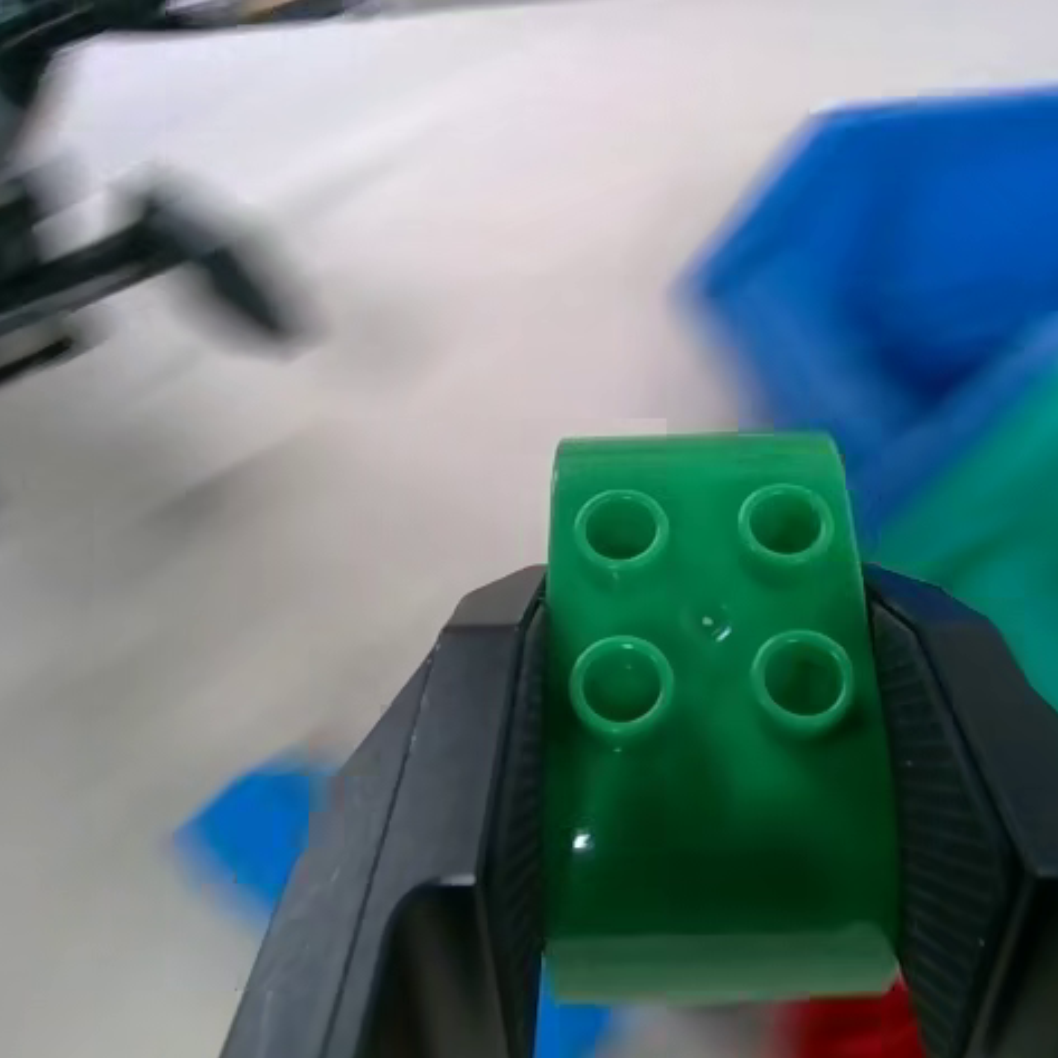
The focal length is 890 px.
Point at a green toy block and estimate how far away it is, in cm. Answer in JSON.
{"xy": [712, 705], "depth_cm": 8.0}
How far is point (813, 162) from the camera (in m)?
0.252
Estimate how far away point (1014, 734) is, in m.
0.064
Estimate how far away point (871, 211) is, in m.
0.269
